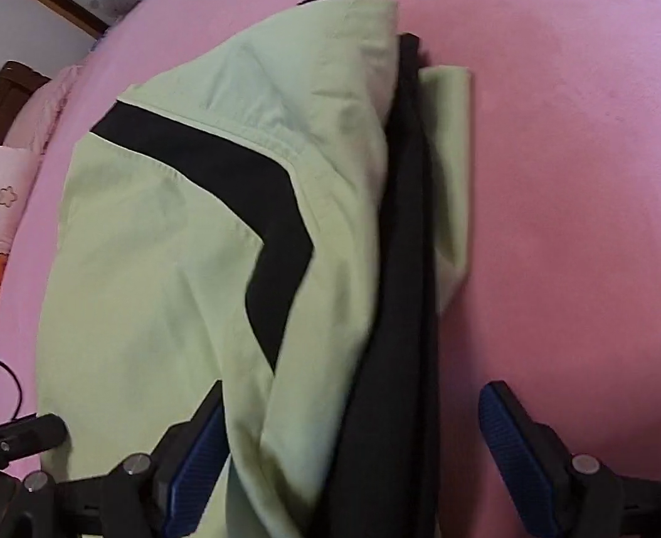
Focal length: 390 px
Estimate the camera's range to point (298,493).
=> 8.1 centimetres.
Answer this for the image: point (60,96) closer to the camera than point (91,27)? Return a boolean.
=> True
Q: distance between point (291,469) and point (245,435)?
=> 1.5 centimetres.
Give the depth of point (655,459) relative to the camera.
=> 5.9 centimetres.
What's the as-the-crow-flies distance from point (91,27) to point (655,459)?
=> 276.9 centimetres.
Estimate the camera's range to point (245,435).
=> 8.9 centimetres.
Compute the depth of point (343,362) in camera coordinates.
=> 8.9 centimetres.
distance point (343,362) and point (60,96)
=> 171.2 centimetres.
